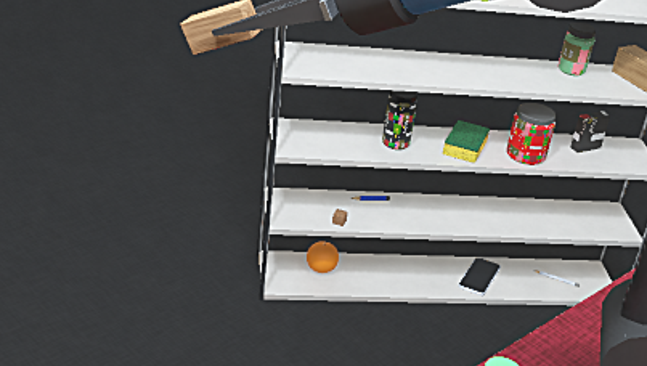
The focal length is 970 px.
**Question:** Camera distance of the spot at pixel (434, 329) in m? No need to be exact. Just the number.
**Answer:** 2.2

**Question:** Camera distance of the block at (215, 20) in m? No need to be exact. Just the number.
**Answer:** 0.8

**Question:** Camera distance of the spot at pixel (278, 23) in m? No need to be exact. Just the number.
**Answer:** 0.8

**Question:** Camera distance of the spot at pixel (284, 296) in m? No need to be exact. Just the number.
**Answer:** 2.2

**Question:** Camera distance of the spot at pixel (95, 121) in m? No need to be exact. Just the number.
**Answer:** 2.8

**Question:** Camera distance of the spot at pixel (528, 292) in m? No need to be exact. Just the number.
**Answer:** 2.3

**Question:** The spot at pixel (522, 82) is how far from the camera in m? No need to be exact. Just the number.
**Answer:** 2.0

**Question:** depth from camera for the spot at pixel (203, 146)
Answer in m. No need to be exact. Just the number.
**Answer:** 2.7

